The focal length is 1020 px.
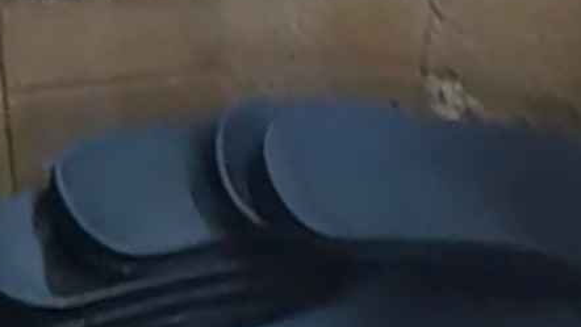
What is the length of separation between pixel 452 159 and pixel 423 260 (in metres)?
0.059

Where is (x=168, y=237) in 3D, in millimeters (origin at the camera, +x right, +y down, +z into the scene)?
(-54, 33, 450)

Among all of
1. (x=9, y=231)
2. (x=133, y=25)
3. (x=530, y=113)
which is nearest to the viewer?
(x=9, y=231)

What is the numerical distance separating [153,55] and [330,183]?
5.60 inches

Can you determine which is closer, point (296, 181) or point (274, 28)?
point (296, 181)

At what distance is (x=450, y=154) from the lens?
509 mm

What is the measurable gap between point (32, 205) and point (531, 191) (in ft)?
0.799

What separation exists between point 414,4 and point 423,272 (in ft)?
0.550

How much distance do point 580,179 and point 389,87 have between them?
12.0 cm

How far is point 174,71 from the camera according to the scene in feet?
1.811

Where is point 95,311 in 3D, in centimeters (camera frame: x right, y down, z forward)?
(-8.3, 6.3, 42.5)

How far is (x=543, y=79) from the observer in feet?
2.032

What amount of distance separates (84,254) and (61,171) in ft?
0.125

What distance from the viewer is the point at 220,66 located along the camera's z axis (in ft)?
1.845

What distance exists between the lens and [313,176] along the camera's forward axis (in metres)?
0.453

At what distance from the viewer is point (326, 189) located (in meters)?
0.451

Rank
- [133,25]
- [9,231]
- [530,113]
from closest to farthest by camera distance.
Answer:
1. [9,231]
2. [133,25]
3. [530,113]

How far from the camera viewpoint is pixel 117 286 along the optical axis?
43.0cm

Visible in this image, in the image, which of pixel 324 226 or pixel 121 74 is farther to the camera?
pixel 121 74

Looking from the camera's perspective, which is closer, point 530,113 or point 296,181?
point 296,181

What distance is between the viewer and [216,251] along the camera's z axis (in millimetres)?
453

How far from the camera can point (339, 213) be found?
44.8 centimetres

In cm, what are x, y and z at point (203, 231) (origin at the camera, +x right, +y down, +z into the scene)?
(-4.0, 3.1, 46.0)
